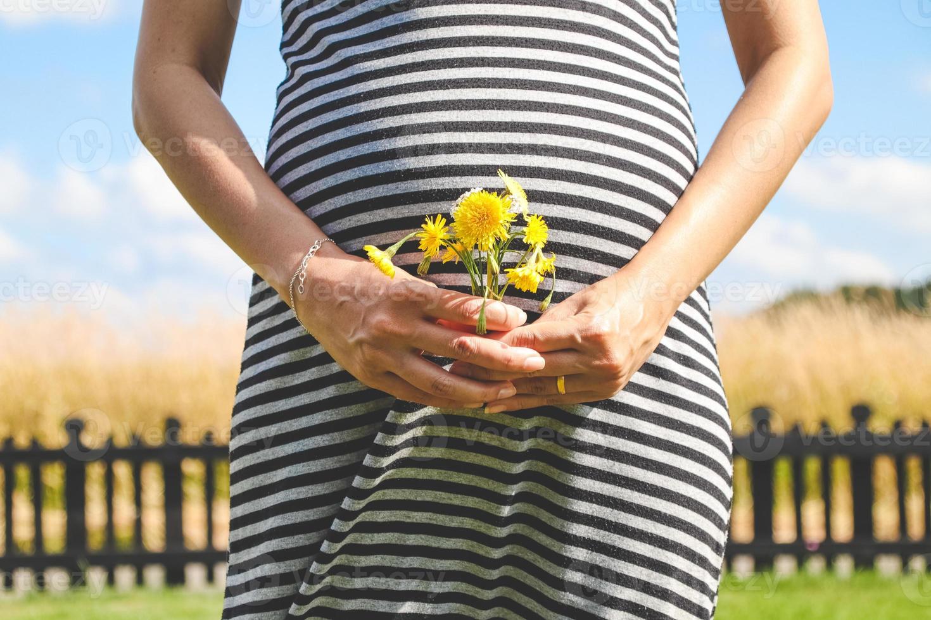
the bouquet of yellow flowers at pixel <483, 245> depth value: 648mm
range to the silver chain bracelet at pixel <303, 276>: 677mm
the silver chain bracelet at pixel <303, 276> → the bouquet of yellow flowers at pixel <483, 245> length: 121mm
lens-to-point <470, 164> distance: 702mm
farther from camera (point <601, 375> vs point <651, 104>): point <651, 104>
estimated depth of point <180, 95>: 769mm
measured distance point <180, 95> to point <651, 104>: 342mm
